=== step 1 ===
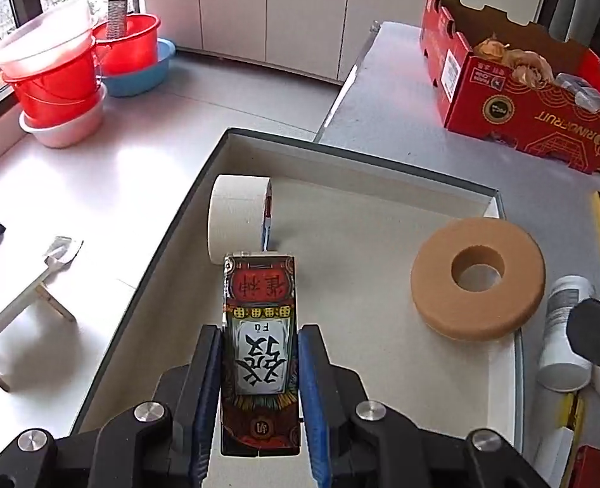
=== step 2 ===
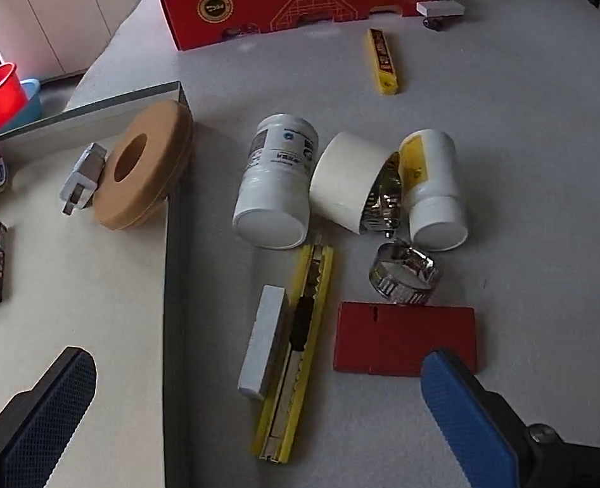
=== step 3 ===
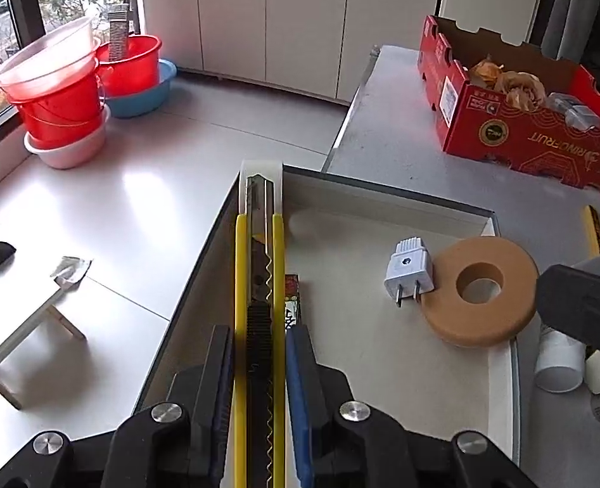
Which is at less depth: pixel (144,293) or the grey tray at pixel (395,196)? grey tray at pixel (395,196)
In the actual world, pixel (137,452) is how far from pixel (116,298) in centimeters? 88.7
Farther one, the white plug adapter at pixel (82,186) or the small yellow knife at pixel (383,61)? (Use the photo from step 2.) small yellow knife
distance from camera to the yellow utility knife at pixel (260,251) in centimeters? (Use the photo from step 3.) 13.0
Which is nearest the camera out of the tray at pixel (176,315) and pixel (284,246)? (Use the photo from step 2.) tray at pixel (176,315)
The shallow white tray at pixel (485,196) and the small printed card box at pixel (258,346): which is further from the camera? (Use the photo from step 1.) shallow white tray
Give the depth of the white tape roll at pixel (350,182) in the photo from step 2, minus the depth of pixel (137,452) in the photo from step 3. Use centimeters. 11.8
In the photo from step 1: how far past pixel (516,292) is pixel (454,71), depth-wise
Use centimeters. 14.4
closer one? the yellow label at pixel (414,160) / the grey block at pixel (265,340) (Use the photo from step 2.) grey block
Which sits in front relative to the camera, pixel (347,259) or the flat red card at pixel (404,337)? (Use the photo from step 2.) flat red card at pixel (404,337)
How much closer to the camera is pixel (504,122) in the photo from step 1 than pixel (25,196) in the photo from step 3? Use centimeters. 69.6
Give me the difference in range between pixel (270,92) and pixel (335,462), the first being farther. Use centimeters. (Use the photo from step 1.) 127.8
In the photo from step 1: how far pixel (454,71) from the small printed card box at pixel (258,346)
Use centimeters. 33.8
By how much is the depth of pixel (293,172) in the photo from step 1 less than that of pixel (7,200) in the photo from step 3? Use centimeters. 74.0
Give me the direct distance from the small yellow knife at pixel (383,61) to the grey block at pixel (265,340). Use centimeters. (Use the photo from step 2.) 24.8
